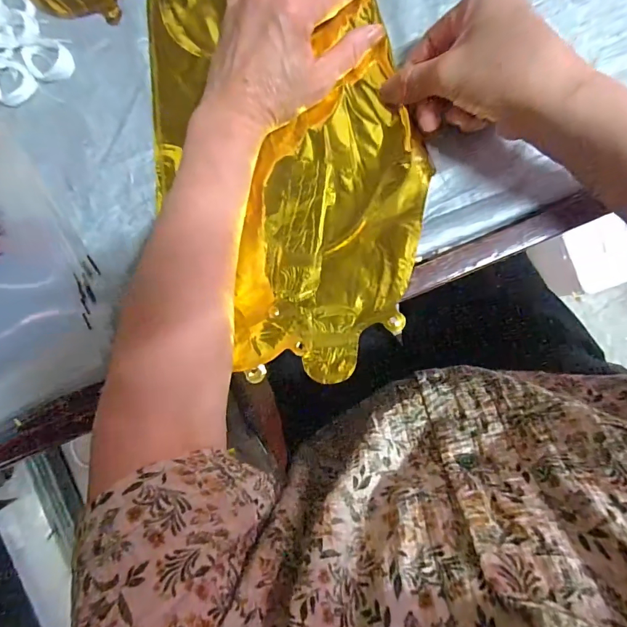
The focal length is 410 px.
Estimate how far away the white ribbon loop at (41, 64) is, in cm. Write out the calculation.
Edge pixels: (22, 60), (74, 60)
Real size ≈ 4.4 cm
Size in the image = 74 - 22 = 52 px
Distance = focal length * real size / size in the image = 410 * 4.4 / 52 = 34.7 cm
